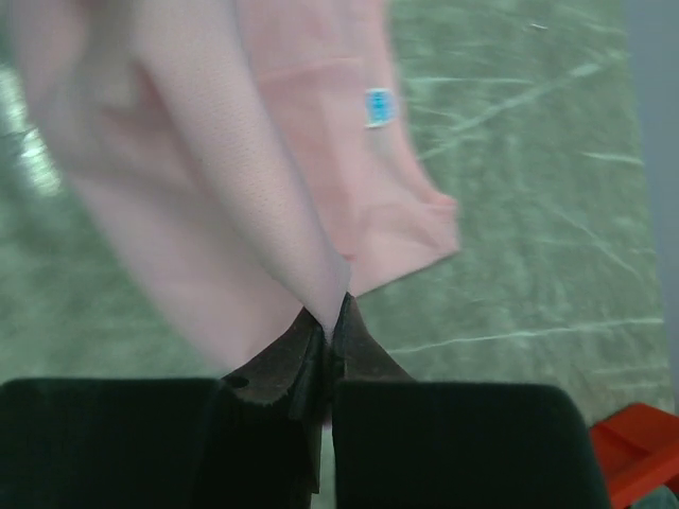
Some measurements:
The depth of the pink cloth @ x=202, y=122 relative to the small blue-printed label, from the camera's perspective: closer.
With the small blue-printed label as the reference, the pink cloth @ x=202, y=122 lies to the left in the picture.
